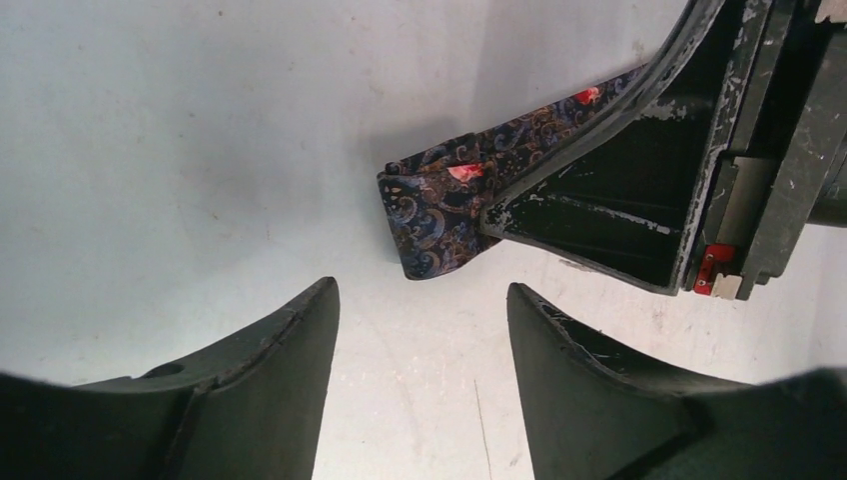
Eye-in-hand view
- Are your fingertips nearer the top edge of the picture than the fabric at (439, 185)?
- No.
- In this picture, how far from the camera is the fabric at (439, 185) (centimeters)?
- ~17.0 cm.
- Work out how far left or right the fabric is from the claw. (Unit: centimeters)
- Right by 0.8 cm.
